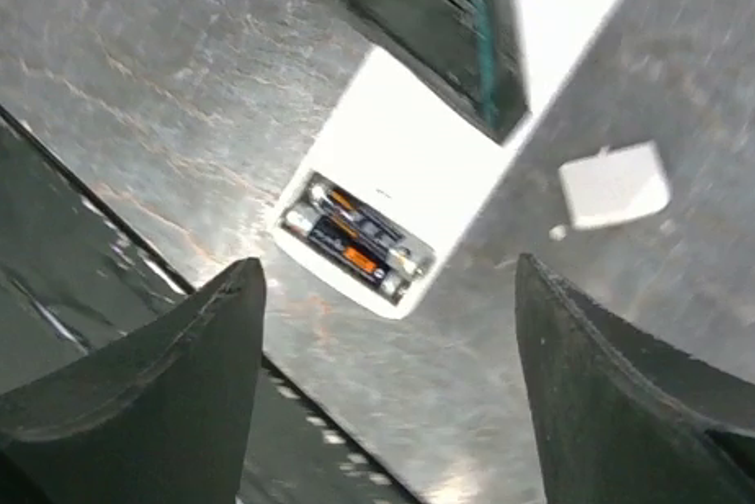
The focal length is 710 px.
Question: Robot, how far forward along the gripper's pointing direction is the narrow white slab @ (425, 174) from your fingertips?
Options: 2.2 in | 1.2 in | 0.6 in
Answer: 2.2 in

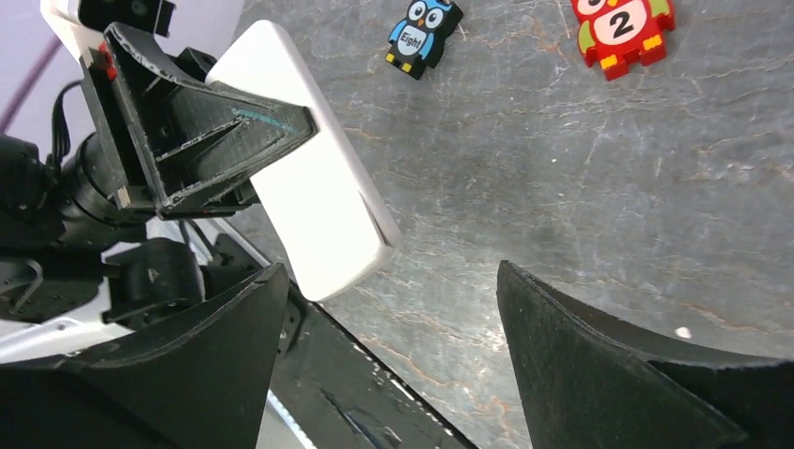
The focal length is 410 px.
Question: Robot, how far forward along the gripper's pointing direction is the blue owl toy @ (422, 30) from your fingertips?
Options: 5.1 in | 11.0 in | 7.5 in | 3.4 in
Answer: 11.0 in

